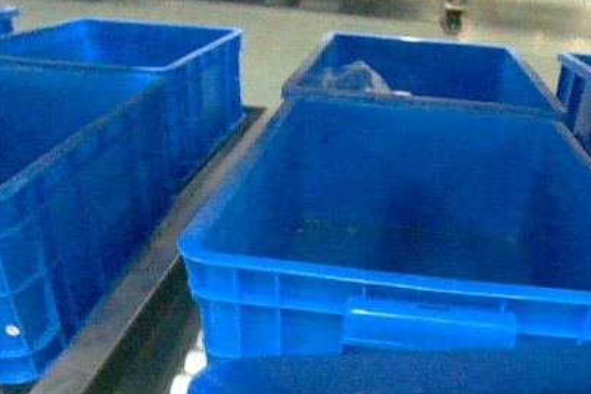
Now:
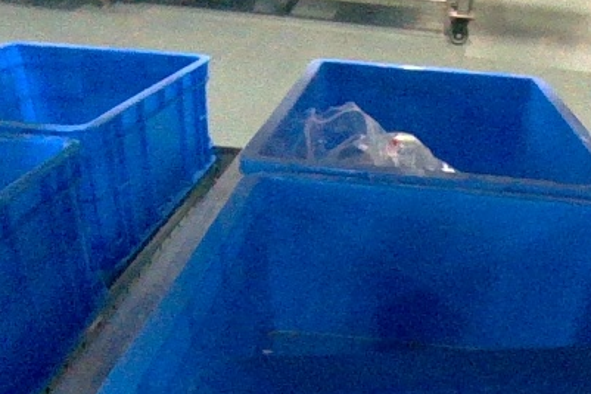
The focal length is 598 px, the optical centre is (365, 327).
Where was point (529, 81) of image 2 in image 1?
[503, 50]
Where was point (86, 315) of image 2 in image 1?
[165, 206]
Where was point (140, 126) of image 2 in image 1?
[197, 76]
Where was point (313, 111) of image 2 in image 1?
[328, 69]
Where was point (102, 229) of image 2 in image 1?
[172, 150]
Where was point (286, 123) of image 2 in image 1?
[307, 77]
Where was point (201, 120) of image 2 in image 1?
[235, 81]
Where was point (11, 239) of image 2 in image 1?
[128, 135]
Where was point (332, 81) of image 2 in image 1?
[342, 49]
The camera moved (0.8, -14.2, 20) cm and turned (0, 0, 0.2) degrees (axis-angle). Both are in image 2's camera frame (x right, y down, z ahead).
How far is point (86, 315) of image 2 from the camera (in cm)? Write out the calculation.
In image 1: (165, 206)
Lens distortion: small
Corrected for the turn = (165, 206) rotated by (0, 0, -0.2) degrees = (165, 207)
Parallax in y = 207 - 315 = -108 px
Pixels from centre = 207 - 327 = -120 px
Depth = (focal length * move down - pixels from centre * move ahead) / parallax = (598 * (-14.2) - (-120) * 20) / (-108) = (-8491.6 - (-2400)) / (-108) = -6091.6 / (-108) = 56.4 cm
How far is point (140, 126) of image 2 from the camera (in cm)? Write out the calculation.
In image 1: (197, 76)
Lens distortion: small
Corrected for the turn = (197, 76) rotated by (0, 0, -0.2) degrees = (196, 77)
Parallax in x = 196 - 140 = 56 px
Pixels from centre = 196 - 365 = -169 px
Depth = (focal length * move right - pixels from centre * move ahead) / parallax = (598 * 0.8 - (-169) * 20) / 56 = (478.4 - (-3380)) / 56 = 3858.4 / 56 = 68.9 cm
